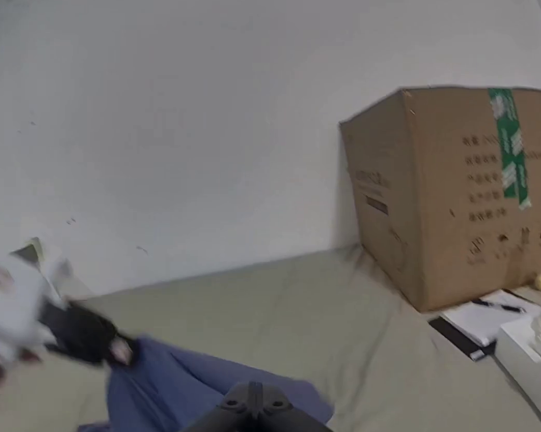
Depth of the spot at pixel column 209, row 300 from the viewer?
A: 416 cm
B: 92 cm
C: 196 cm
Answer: B
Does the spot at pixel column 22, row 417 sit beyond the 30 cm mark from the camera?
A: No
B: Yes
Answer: B
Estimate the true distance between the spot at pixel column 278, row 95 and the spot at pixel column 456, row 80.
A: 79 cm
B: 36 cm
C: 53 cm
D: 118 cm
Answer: A
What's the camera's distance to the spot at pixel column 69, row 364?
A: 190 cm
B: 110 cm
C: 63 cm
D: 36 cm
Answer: C
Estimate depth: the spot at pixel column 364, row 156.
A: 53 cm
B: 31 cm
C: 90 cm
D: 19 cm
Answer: C
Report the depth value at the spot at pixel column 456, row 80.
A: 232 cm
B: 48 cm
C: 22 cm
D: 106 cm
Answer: D
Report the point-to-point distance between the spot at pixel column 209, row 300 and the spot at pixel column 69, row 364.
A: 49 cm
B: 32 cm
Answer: A
